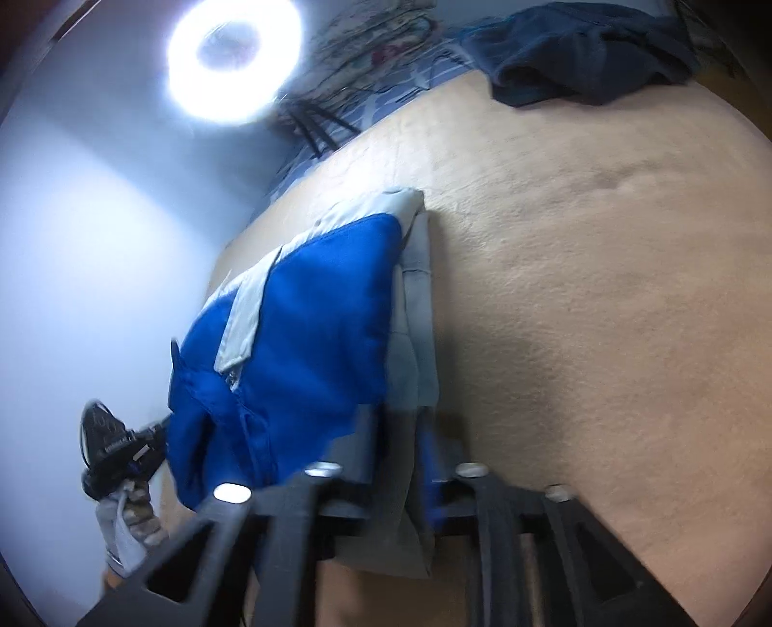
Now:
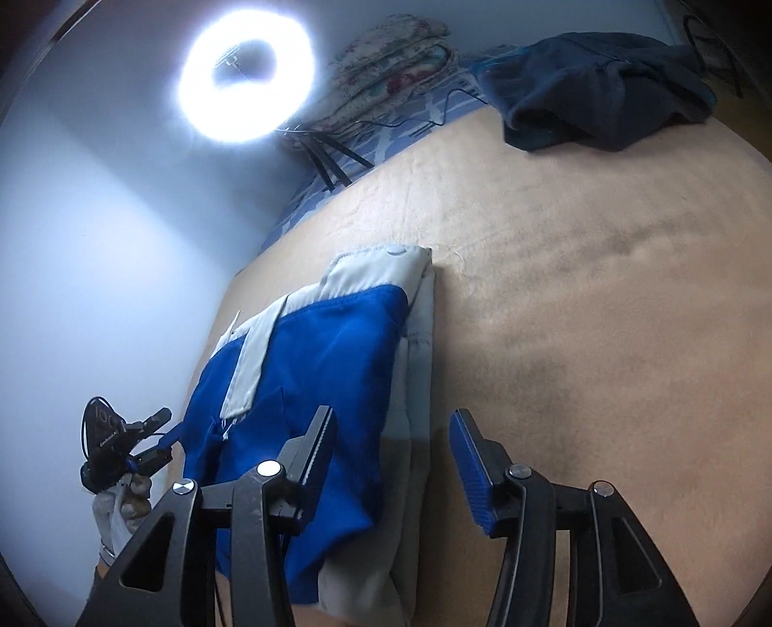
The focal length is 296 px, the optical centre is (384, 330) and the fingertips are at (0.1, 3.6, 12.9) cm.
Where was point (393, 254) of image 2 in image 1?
[388, 193]
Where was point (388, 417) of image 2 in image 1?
[392, 342]
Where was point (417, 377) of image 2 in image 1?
[417, 305]
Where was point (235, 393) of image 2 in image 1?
[229, 345]
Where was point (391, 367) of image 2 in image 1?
[391, 289]
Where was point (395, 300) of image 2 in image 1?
[391, 226]
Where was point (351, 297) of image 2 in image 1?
[346, 227]
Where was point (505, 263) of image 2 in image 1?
[498, 199]
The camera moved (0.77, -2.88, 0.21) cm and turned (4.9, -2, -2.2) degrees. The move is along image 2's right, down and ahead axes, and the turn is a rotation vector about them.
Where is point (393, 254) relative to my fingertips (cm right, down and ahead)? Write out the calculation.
In image 1: (388, 193)
Lens distortion: too large to triangulate
Estimated depth ≈ 22.5 cm
Right of the camera = (x - centre x) * depth / focal length = (393 - 384) * 22.5 / 296 = 0.7 cm
Down from the camera = (y - centre y) * depth / focal length = (254 - 330) * 22.5 / 296 = -5.8 cm
From the fingertips = (right, down, depth) - fingertips = (0.7, -5.8, 22.5) - (0.1, 3.6, 12.9) = (0.6, -9.4, 9.6) cm
Between the fingers? no
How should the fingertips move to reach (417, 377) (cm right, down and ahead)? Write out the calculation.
In image 1: (417, 305)
Lens distortion: small
With the camera's turn undone = (417, 305) rotated by (-4.9, 2, 2.2) degrees = (428, 332)
Disparity in y = 332 - 377 = -45 px
Pixels from centre = 332 - 330 = 2 px
Depth = (focal length * move down - pixels from centre * move ahead) / disparity = (296 * (-2.88) - 2 * 0.21) / (-45) = (-852.48 - 0.42) / (-45) = -852.9 / (-45) = 19.0 cm
Right of the camera = (x - centre x) * depth / focal length = (417 - 384) * 19.0 / 296 = 2.1 cm
Down from the camera = (y - centre y) * depth / focal length = (377 - 330) * 19.0 / 296 = 3.0 cm
From the fingertips = (right, down, depth) - fingertips = (2.1, 3.0, 19.0) - (0.1, 3.6, 12.9) = (2.0, -0.6, 6.1) cm
Between the fingers? no
